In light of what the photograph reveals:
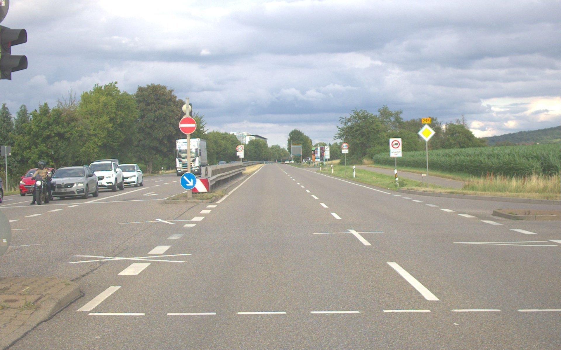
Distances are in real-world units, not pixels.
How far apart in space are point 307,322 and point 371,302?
141 centimetres

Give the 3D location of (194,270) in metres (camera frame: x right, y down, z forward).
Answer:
(-1.17, 1.37, 13.87)

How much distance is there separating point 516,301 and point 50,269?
21.4 ft

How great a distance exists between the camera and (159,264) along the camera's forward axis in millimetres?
14628

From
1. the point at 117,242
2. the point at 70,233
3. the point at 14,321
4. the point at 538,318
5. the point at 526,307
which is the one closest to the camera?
the point at 14,321

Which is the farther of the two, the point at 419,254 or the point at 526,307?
the point at 419,254

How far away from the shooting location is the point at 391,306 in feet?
33.9

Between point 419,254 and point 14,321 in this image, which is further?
point 419,254

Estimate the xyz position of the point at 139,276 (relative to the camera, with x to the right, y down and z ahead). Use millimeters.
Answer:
(-1819, 1370, 13053)

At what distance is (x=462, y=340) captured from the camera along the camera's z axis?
27.7ft

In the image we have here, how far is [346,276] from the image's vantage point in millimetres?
13072

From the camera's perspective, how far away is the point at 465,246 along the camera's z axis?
1783cm

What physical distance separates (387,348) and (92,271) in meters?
6.45

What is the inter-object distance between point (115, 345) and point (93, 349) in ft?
0.77

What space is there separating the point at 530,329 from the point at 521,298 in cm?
207

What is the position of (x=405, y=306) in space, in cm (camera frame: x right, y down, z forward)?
(132, 140, 1040)

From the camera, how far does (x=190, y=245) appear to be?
58.5 feet

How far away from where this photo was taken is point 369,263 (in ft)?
48.1

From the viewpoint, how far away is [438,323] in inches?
364

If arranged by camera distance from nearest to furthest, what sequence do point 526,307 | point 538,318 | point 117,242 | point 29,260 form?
point 538,318
point 526,307
point 29,260
point 117,242

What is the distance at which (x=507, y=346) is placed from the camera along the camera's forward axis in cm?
819

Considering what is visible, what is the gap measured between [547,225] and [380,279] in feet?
39.2
